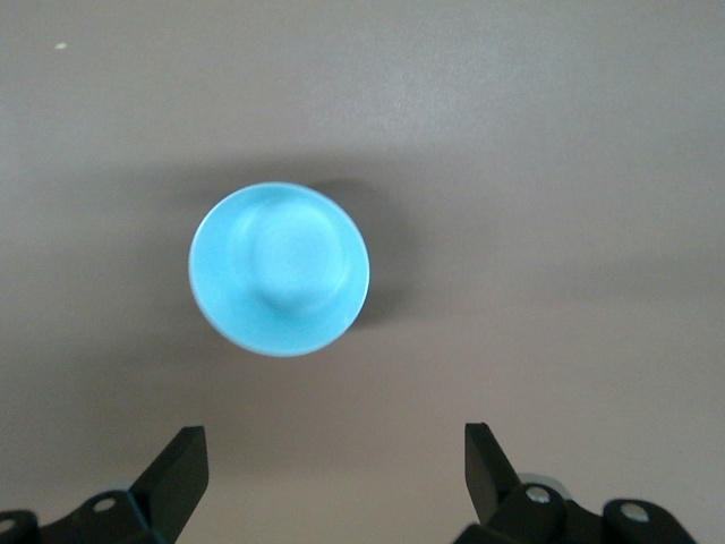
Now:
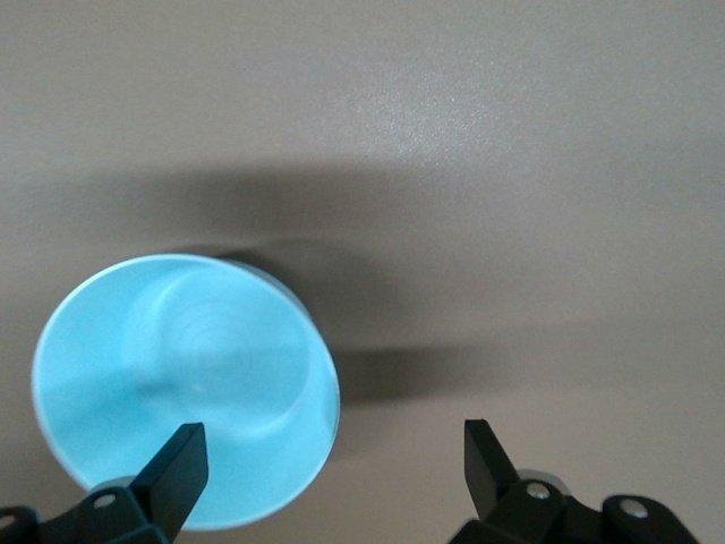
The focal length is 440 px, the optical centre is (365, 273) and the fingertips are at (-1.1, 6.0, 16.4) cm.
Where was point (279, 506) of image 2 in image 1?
[324, 343]
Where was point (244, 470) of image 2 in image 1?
[306, 328]
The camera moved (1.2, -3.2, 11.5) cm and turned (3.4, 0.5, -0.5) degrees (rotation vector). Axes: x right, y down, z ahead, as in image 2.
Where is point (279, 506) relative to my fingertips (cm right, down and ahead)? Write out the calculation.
Match in image 1: (324, 343)
Lens distortion: small
Corrected for the turn = (324, 343) rotated by (-3.4, -0.5, 0.5) degrees = (319, 370)
Parallax in y = 370 - 506 = -136 px
Pixels from centre = 370 - 273 = 97 px
Depth = (focal length * move down - pixels from centre * move ahead) / parallax = (440 * (-3.2) - 97 * 11.5) / (-136) = (-1408 - 1115.5) / (-136) = -2523.5 / (-136) = 18.6 cm
Right of the camera = (x - centre x) * depth / focal length = (279 - 365) * 18.6 / 440 = -3.6 cm
Down from the camera = (y - centre y) * depth / focal length = (506 - 273) * 18.6 / 440 = 9.8 cm
Offset = (right, down, depth) - fingertips = (-3.6, 9.8, 18.6) - (-1.1, 6.0, 16.4) = (-2.5, 3.8, 2.2) cm
Between the fingers? no
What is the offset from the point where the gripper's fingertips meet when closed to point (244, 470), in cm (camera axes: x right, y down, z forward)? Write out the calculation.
Match in image 1: (306, 328)
Lens distortion: small
Corrected for the turn = (306, 328) rotated by (-3.4, -0.5, 0.5) degrees = (301, 354)
Parallax in y = 354 - 470 = -116 px
Pixels from centre = 354 - 273 = 81 px
Depth = (focal length * move down - pixels from centre * move ahead) / parallax = (440 * (-3.2) - 81 * 11.5) / (-116) = (-1408 - 931.5) / (-116) = -2339.5 / (-116) = 20.2 cm
Right of the camera = (x - centre x) * depth / focal length = (244 - 365) * 20.2 / 440 = -5.6 cm
Down from the camera = (y - centre y) * depth / focal length = (470 - 273) * 20.2 / 440 = 9.0 cm
Offset = (right, down, depth) - fingertips = (-5.6, 9.0, 20.2) - (-1.1, 6.0, 16.4) = (-4.5, 3.0, 3.8) cm
Between the fingers? no
